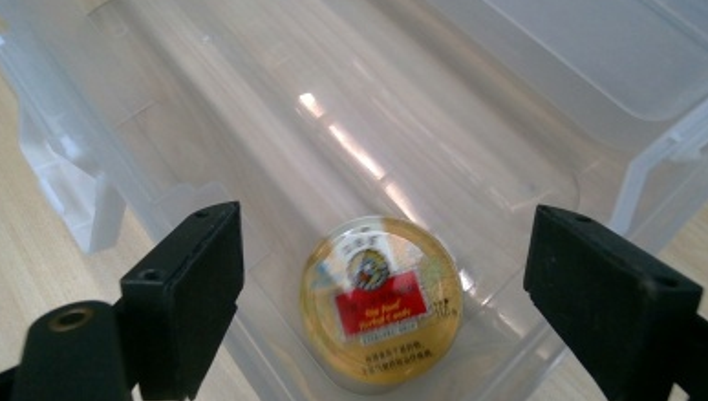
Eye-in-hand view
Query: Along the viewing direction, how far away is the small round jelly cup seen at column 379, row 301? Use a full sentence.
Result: From the viewpoint of this photo, the small round jelly cup seen at column 379, row 301 is 6.4 inches away.
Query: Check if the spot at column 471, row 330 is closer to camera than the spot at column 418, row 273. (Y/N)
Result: N
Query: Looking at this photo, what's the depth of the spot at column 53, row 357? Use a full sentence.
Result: Measured from the camera, the spot at column 53, row 357 is 2.0 inches away.
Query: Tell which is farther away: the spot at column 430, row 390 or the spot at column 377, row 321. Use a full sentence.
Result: Looking at the spot at column 430, row 390 and the spot at column 377, row 321, the one further back is the spot at column 430, row 390.
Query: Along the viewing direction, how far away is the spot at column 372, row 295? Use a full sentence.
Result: The estimated depth of the spot at column 372, row 295 from the camera is 6.4 inches.
